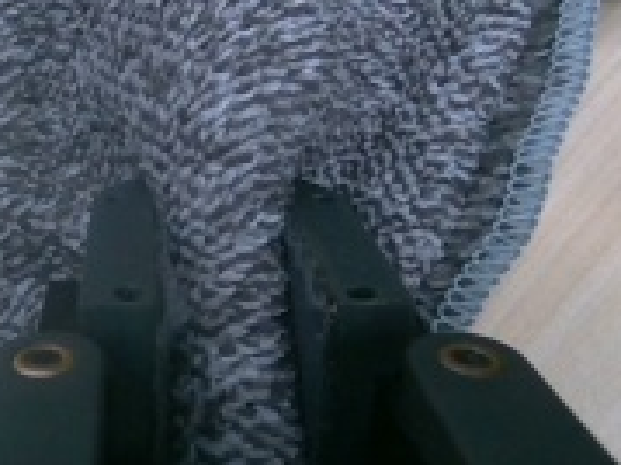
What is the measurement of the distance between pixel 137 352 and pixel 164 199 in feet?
0.087

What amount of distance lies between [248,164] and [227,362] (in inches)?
0.94

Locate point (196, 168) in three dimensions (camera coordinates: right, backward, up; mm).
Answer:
(-14, -92, 8)

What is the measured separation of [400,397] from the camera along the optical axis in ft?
0.248

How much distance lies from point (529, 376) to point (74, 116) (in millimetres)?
66

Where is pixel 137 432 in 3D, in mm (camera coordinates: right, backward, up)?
(-17, -73, -20)

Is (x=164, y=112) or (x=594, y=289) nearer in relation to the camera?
(x=164, y=112)

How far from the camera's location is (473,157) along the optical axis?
0.100 meters

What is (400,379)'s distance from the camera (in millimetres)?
76

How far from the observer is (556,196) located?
0.168 m

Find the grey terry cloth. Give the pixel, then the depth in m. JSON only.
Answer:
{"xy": [258, 39], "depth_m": 0.094}

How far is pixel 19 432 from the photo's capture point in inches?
2.28

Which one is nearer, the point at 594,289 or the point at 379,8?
the point at 379,8

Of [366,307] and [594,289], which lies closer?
[366,307]

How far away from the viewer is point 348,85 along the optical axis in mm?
98

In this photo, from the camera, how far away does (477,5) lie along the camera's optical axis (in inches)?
4.06

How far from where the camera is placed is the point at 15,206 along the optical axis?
0.319ft
